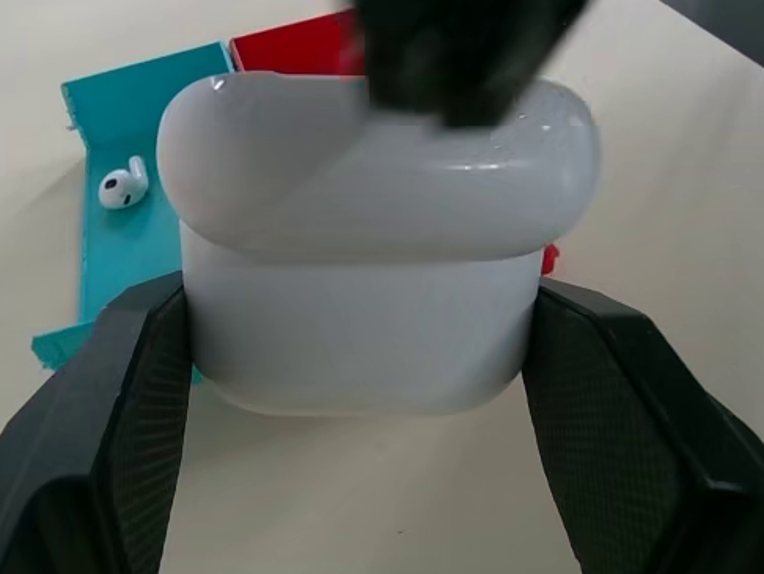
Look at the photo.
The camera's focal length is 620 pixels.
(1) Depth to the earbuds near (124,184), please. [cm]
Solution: 26.4cm
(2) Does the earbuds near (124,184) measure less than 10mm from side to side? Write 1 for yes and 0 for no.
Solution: 0
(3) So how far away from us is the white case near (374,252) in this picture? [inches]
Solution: 3.0in
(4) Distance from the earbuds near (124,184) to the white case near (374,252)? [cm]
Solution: 20.9cm
